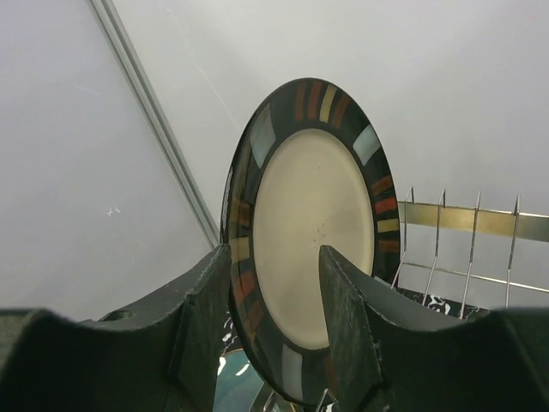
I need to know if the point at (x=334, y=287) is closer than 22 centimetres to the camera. yes
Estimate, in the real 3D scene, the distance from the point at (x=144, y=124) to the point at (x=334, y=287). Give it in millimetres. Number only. 725
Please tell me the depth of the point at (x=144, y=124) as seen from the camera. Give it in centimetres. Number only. 73.0
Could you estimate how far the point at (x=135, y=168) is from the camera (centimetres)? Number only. 73.0
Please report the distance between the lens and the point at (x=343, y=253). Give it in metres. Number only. 0.277
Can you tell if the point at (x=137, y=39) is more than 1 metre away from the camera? no
